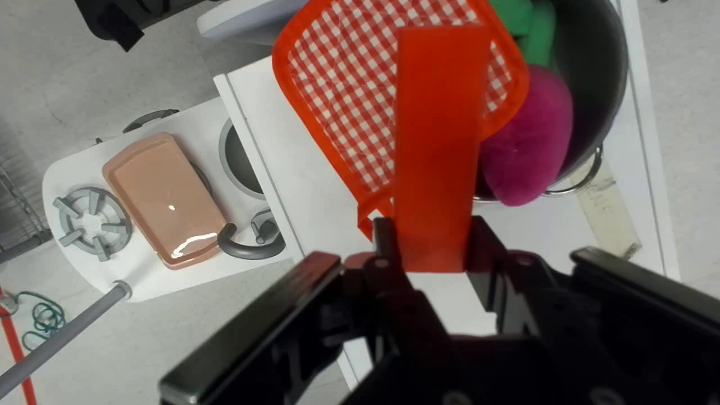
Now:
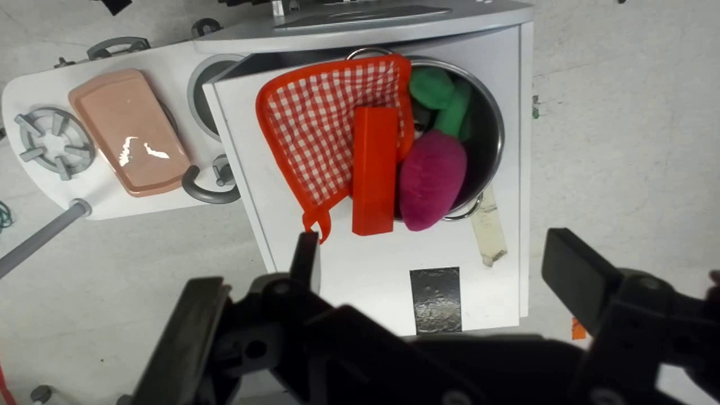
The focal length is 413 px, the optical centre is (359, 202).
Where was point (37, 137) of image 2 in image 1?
[75, 219]
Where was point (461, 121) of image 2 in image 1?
[551, 52]
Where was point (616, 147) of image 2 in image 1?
[697, 153]
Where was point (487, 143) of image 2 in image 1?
[600, 67]
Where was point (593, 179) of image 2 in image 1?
[678, 193]
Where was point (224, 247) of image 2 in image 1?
hidden
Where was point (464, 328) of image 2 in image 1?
hidden
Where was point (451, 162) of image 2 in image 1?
[555, 94]
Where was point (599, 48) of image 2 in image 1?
[651, 49]
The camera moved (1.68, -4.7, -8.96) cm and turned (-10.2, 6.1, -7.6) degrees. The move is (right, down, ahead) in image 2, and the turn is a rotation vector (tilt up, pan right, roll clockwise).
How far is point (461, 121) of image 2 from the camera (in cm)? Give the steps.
Match in image 1: (551, 52)
Lens distortion: small
With the camera's turn undone = (551, 52) rotated by (10.2, -6.1, 7.6) degrees = (536, -2)
Disparity in y = -2 - 121 = -123 px
Pixels from centre = -2 - 202 = -204 px
Depth = (focal length * move down - pixels from centre * move ahead) / disparity = (413 * (-4.7) - (-204) * (-8.96)) / (-123) = (-1941.1 - 1827.84) / (-123) = -3768.94 / (-123) = 30.6 cm
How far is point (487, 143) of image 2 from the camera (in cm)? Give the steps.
Match in image 1: (600, 67)
Lens distortion: small
With the camera's turn undone = (600, 67) rotated by (10.2, -6.1, 7.6) degrees = (579, 22)
Disparity in y = 22 - 143 = -121 px
Pixels from centre = 22 - 202 = -180 px
Depth = (focal length * move down - pixels from centre * move ahead) / disparity = (413 * (-4.7) - (-180) * (-8.96)) / (-121) = (-1941.1 - 1612.8) / (-121) = -3553.9 / (-121) = 29.4 cm
